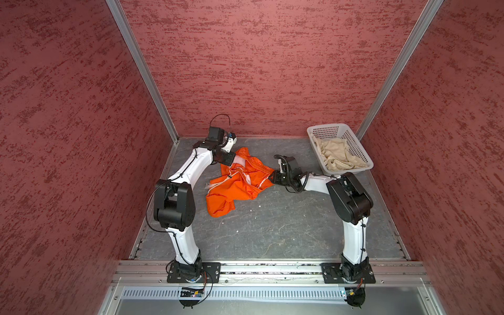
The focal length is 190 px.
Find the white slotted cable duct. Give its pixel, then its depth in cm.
(128, 293), 71.1 cm
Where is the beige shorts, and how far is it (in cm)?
(334, 153), 110.9 cm
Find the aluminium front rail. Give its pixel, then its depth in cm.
(232, 271), 76.6 cm
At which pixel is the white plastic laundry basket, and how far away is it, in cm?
(338, 150), 111.2 cm
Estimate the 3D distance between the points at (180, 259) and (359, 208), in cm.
57.4
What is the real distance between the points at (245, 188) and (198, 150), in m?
0.400
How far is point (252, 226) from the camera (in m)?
0.878
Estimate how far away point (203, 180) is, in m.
1.037
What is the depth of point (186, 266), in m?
0.636
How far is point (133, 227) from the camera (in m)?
0.865
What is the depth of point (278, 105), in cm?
107.3
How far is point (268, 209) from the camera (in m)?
0.930
